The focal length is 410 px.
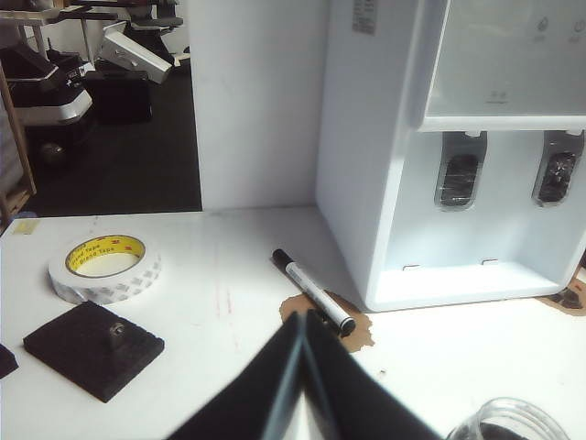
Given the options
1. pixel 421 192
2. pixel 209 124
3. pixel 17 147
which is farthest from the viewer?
pixel 17 147

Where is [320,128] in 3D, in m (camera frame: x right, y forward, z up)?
(0.029, 0.588, 0.131)

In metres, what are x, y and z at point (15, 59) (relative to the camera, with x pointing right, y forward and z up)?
(-1.423, 2.067, 0.806)

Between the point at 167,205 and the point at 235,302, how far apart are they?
5.260ft

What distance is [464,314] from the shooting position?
454mm

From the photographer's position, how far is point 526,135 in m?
0.385

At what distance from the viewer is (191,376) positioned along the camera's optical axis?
0.373 metres

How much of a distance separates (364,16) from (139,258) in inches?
13.89

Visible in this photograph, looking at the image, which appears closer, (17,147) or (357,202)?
(357,202)

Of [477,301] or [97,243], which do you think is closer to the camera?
[477,301]

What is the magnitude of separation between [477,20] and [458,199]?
0.152 m

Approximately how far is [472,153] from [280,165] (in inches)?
11.98

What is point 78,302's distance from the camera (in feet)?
1.443

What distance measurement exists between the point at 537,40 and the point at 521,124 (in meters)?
0.063

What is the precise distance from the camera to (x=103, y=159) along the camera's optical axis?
2.357m

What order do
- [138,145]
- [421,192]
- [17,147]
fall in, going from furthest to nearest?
1. [138,145]
2. [17,147]
3. [421,192]

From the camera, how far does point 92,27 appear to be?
10.538 feet

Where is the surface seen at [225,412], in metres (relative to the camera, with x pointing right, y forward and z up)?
(-0.011, 0.061, -0.028)

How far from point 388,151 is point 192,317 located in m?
0.259

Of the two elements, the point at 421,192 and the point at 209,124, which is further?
the point at 209,124

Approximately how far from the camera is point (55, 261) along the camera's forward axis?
1.541 feet

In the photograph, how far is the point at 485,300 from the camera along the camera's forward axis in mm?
471

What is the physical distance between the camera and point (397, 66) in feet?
1.104
